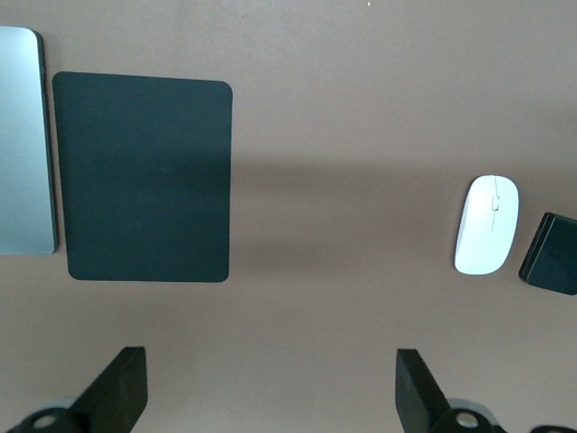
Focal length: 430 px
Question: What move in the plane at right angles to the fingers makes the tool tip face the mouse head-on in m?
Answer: right by 0.208, up by 0.023

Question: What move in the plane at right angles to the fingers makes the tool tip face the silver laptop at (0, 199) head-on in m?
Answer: left by 0.270, up by 0.041

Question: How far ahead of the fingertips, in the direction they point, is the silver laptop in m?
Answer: 0.234

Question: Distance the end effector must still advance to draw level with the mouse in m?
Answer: 0.276

